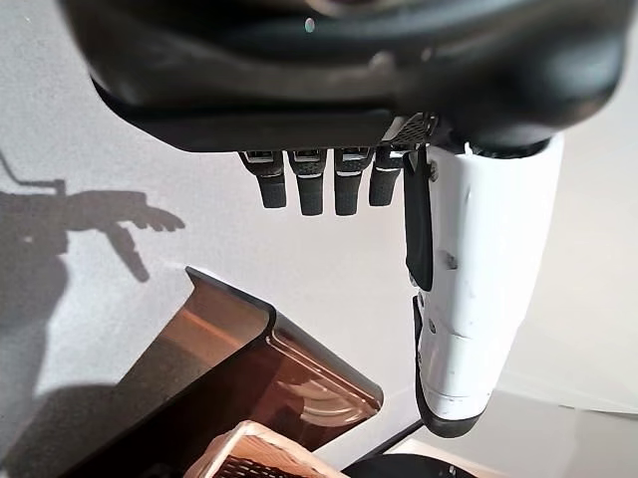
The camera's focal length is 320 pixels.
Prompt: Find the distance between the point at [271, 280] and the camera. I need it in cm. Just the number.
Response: 58.7

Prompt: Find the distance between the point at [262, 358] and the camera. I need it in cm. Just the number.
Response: 31.2

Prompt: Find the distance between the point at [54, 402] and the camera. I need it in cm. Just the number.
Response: 39.1

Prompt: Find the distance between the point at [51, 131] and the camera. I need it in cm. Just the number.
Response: 40.1

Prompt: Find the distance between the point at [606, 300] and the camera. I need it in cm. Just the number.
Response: 101.3

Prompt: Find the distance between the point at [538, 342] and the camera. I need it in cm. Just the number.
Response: 114.3

